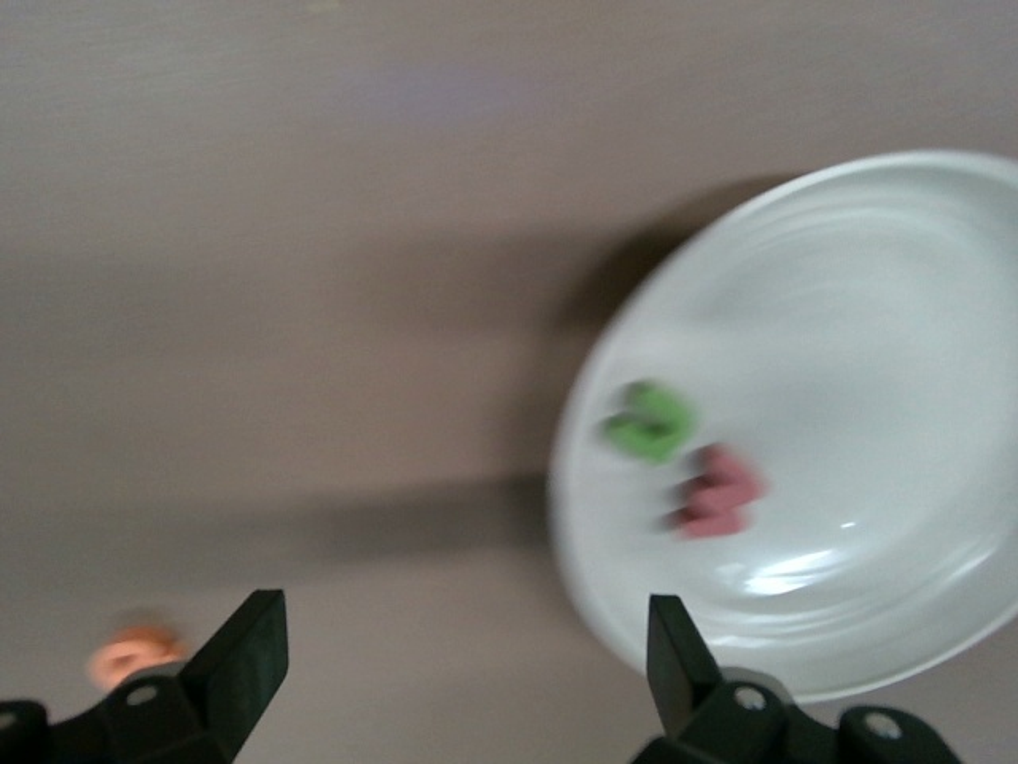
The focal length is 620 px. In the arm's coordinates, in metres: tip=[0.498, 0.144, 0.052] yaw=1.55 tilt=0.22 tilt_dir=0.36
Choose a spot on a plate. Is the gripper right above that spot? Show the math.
Plate: at (829, 319)
Spot straight below the gripper: (466, 498)
Gap right in the image ~ 0.122 m
Gap up in the image ~ 0.065 m
Image right, in the arm's axes = (cos(yaw), sin(yaw)) = (cos(1.55), sin(1.55)) = (0.021, 1.000)
Image up, in the arm's axes = (-sin(yaw), cos(yaw)) = (-1.000, 0.021)
Move = gap right * image right + gap up * image up = 0.122 * (0.021, 1.000) + 0.065 * (-1.000, 0.021) = (-0.062, 0.123) m
New position = tip + move = (0.498, 0.144) + (-0.062, 0.123) = (0.436, 0.267) m
Length of the move = sqrt((-0.062)**2 + 0.123**2) = 0.138 m
Lined up (within 0.02 m)? 0.138 >= 0.02, so no
